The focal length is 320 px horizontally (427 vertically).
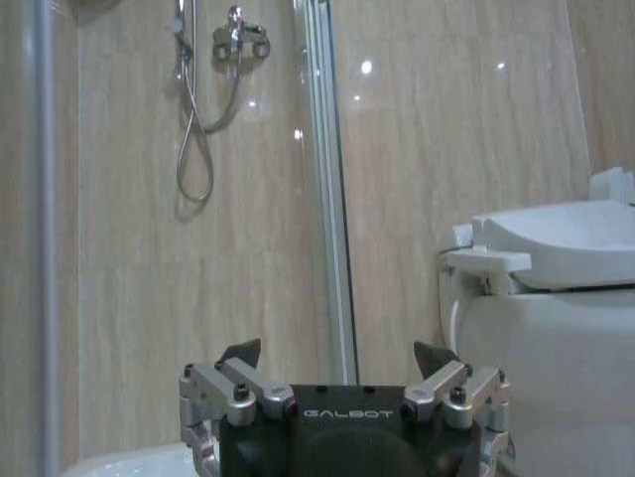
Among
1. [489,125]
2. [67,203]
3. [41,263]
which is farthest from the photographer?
[489,125]

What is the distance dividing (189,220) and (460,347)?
96.3 cm

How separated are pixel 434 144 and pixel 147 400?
1.242 m

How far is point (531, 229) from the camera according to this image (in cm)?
80.5

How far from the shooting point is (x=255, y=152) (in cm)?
120.3

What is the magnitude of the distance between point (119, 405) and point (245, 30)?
41.42 inches

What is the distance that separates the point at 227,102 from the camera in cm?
121.1

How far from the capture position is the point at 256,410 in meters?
0.138

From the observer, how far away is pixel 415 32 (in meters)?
1.313

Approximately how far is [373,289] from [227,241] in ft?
1.775

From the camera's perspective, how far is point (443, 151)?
1.275 meters

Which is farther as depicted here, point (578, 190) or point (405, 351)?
point (578, 190)

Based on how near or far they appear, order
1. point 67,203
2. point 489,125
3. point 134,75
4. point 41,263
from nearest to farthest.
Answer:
point 41,263 < point 67,203 < point 134,75 < point 489,125

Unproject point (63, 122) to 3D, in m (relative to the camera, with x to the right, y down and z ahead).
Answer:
(-0.852, -0.301, 1.066)

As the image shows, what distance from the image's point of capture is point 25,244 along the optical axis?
872 mm

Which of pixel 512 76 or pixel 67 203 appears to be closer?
pixel 67 203

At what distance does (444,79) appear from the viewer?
4.283 ft

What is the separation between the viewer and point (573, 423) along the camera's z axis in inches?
29.29

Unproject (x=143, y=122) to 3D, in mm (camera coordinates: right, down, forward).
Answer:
(-643, -328, 1164)

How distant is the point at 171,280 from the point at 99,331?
253 millimetres

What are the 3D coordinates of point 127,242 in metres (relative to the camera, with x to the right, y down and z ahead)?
(-0.667, -0.002, 1.111)

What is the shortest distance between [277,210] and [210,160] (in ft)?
0.909

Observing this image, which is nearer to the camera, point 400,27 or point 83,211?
point 83,211
